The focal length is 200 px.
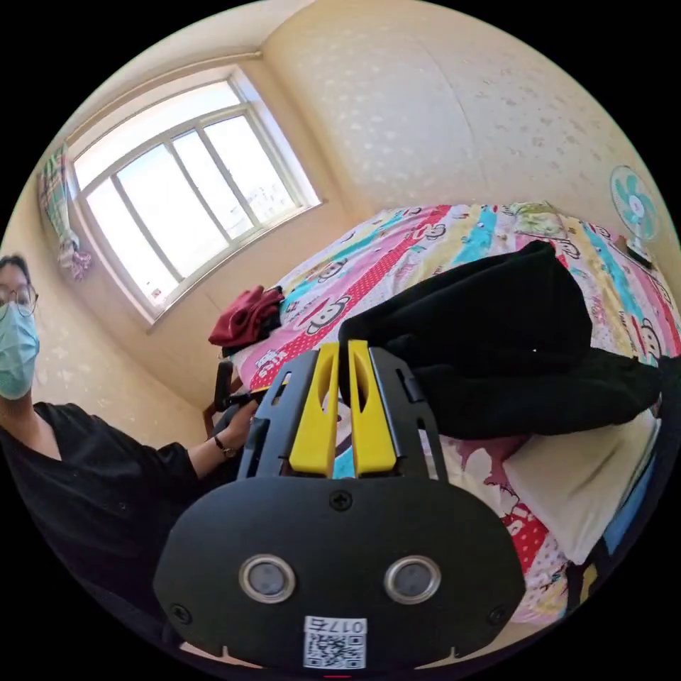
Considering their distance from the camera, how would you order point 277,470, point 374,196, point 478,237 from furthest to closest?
point 374,196
point 478,237
point 277,470

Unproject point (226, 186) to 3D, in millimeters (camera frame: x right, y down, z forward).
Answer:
(-917, -1294, 1108)

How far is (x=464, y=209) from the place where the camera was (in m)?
0.83

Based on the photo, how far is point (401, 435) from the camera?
0.07 metres

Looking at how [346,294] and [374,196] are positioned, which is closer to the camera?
[346,294]

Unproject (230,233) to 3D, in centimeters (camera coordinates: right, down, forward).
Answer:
(-87.3, -90.9, 127.1)

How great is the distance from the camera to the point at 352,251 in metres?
0.92

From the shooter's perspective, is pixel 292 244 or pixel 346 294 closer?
pixel 346 294

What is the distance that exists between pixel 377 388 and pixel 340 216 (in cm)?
193.0

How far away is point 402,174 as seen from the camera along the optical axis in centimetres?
102.9

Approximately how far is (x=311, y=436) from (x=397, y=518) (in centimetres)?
4.0

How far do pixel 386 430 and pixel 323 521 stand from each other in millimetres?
40

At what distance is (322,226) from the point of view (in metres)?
1.52

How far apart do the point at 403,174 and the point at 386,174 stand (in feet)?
0.48

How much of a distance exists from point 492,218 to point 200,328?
191.3 centimetres

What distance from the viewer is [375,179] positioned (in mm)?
1191

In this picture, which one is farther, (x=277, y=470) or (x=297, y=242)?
(x=297, y=242)

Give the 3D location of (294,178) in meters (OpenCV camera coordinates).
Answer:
(-0.417, -1.534, 1.366)

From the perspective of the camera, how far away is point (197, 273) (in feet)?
3.80

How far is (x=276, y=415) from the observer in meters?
0.07

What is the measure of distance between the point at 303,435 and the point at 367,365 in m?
0.05

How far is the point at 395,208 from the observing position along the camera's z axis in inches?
50.17

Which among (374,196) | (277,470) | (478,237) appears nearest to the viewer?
(277,470)
